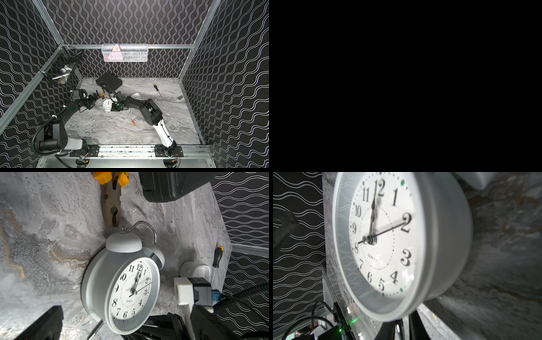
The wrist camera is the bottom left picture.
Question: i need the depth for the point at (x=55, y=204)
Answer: 5.7 inches.

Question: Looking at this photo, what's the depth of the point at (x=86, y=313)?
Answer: 8.2 inches.

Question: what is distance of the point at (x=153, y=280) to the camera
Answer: 8.9 inches.

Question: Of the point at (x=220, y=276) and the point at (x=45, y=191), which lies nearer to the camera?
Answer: The point at (x=45, y=191).

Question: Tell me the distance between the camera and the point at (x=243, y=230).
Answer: 27.5 inches.

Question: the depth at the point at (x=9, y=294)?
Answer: 5.4 inches.

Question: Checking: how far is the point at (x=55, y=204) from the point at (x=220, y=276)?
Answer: 31.3 inches.

